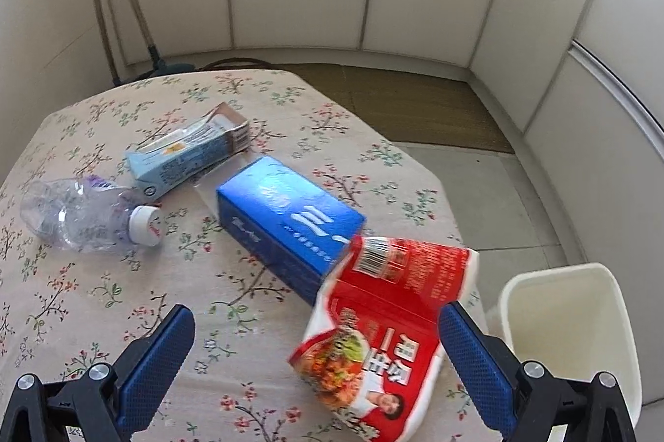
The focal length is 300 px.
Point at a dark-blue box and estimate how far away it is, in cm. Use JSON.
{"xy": [290, 218], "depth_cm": 21.0}
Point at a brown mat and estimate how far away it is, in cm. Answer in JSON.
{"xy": [420, 105], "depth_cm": 82.9}
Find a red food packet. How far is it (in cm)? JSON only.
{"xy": [386, 340], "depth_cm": 17.5}
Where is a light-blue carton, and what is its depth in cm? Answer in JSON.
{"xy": [185, 161], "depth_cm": 24.7}
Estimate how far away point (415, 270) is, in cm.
17.4
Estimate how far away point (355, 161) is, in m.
0.315
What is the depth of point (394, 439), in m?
0.134
